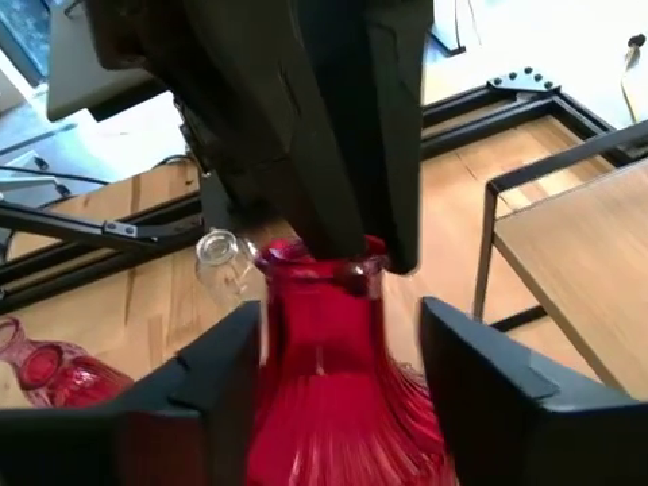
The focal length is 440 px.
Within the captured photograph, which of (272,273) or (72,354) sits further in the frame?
(72,354)

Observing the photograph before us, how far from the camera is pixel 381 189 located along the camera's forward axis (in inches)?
3.69

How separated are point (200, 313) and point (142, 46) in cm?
39.4

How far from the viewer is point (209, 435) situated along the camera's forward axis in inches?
2.36

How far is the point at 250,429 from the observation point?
8.6 centimetres

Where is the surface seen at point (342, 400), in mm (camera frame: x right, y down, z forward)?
(4, 33, 91)

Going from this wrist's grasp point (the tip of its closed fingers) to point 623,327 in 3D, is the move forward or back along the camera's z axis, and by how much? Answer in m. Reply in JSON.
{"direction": "forward", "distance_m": 0.099}

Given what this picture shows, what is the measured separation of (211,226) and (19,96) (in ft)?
10.44

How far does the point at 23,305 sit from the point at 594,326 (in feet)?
1.90

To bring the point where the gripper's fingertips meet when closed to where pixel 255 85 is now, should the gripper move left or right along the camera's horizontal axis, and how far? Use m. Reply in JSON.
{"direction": "left", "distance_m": 0.017}

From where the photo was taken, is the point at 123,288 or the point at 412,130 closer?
the point at 412,130

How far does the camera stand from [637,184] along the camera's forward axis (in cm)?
25.7

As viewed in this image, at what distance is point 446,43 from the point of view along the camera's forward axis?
215.6 cm

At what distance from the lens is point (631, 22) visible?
6.567 feet

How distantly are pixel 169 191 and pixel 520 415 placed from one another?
0.59m

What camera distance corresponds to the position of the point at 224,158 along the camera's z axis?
0.44 metres

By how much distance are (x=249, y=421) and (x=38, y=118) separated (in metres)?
3.22

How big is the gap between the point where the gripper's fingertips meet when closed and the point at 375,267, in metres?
0.02

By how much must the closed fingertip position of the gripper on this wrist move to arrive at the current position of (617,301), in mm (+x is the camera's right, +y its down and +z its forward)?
(137, 10, 108)

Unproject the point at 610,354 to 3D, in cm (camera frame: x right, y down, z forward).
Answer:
(12.9, 5.0, 20.3)

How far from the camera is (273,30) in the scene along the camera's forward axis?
0.244ft

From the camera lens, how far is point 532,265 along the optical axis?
24.0cm

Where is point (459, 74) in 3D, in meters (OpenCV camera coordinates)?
(0.188, -0.234, 0.616)

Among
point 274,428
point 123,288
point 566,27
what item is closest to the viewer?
point 274,428

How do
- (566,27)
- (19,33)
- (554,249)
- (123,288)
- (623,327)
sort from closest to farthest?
1. (623,327)
2. (554,249)
3. (123,288)
4. (566,27)
5. (19,33)

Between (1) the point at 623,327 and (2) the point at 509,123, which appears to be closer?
(1) the point at 623,327

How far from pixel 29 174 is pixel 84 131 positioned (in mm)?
391
